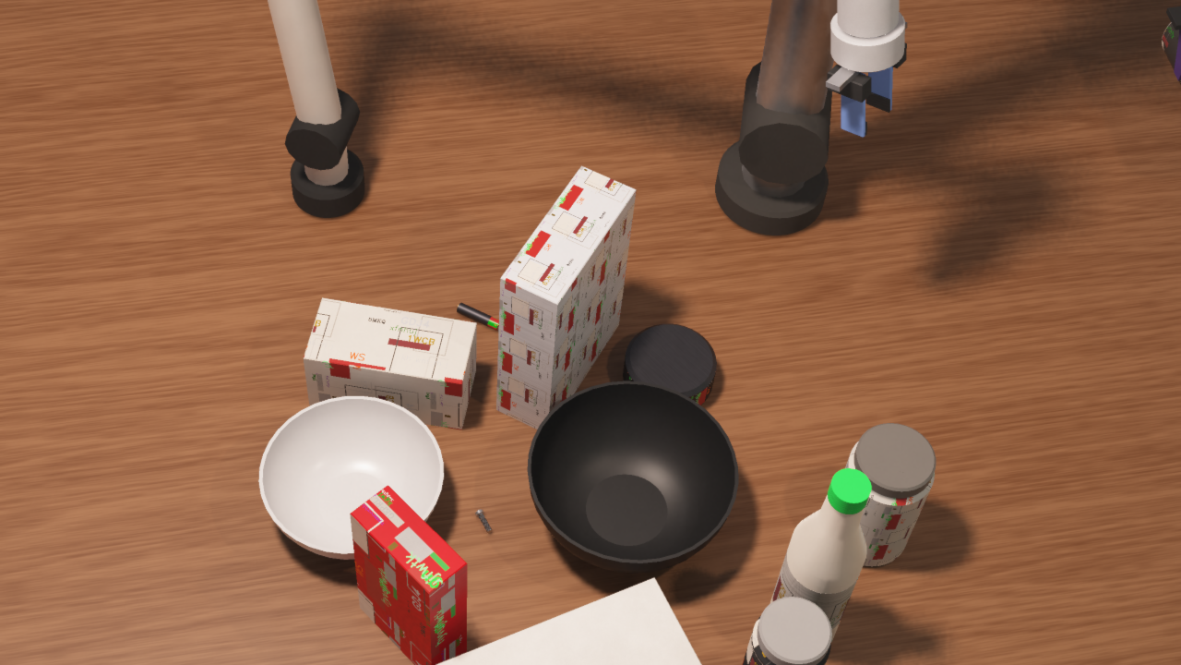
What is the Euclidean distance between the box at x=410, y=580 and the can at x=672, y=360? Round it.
0.4 m
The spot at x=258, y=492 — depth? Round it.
1.5 m
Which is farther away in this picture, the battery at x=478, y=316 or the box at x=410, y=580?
the battery
